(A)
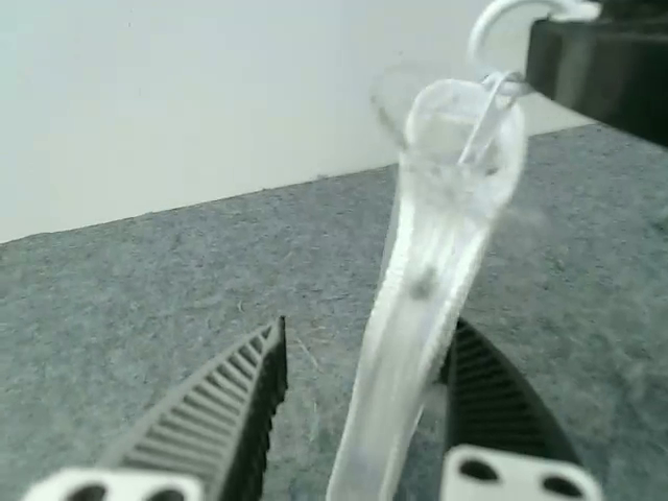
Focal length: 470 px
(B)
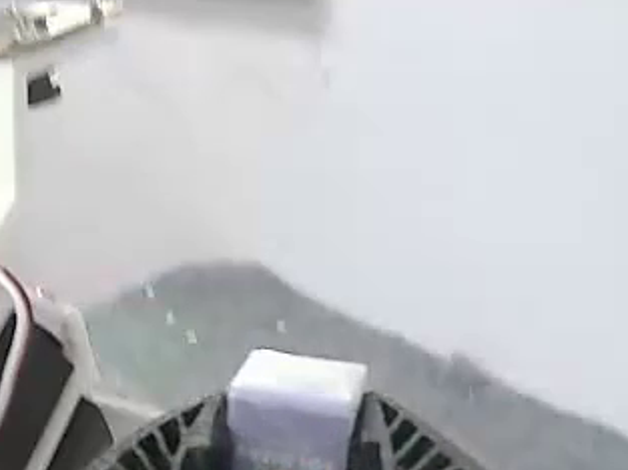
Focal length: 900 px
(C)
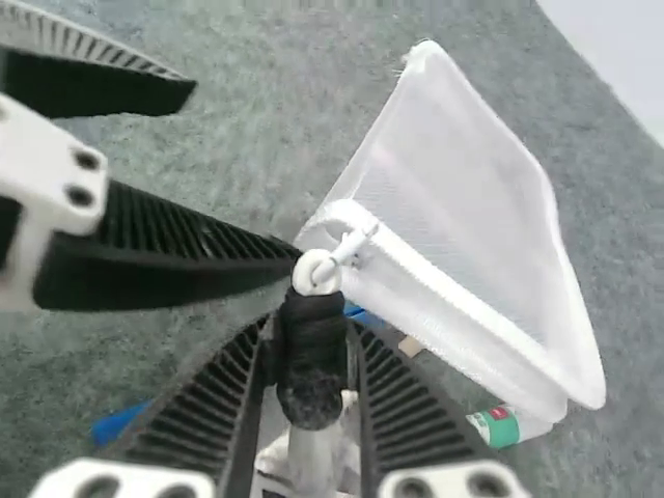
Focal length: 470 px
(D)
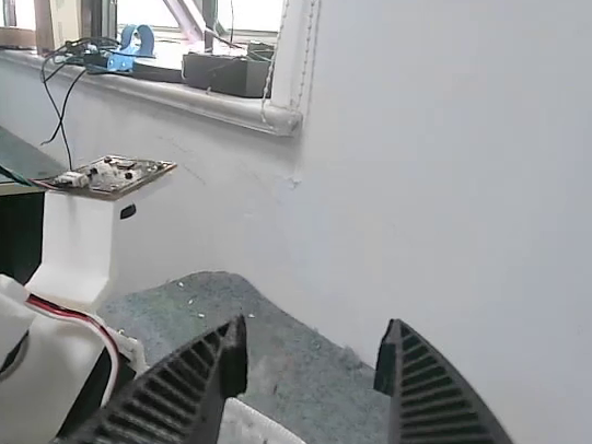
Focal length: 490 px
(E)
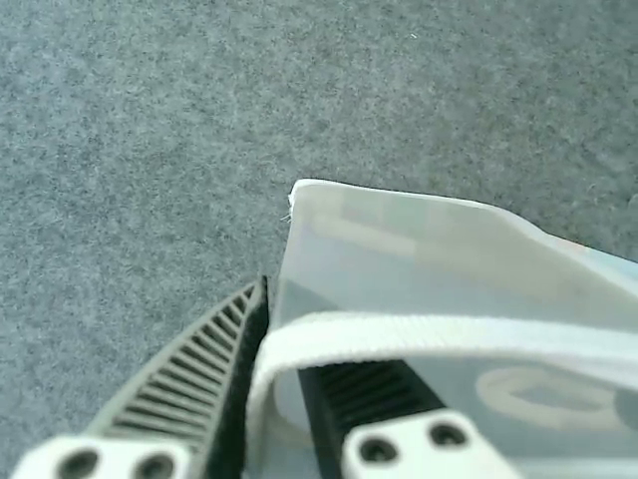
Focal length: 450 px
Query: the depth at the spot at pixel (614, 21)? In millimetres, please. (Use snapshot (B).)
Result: Judging by eye, the spot at pixel (614, 21) is 470 mm from the camera.
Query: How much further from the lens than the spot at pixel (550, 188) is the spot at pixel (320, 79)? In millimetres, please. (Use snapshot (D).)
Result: The distance from the camera to the spot at pixel (320, 79) exceeds that to the spot at pixel (550, 188) by 147 mm.
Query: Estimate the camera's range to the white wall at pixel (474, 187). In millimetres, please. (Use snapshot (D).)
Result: The distance from the camera to the white wall at pixel (474, 187) is 456 mm.
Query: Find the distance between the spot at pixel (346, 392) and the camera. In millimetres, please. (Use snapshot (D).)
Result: The range from the camera to the spot at pixel (346, 392) is 539 mm.
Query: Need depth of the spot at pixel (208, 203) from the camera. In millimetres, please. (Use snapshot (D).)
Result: Relative to the camera, the spot at pixel (208, 203) sits at a depth of 755 mm.
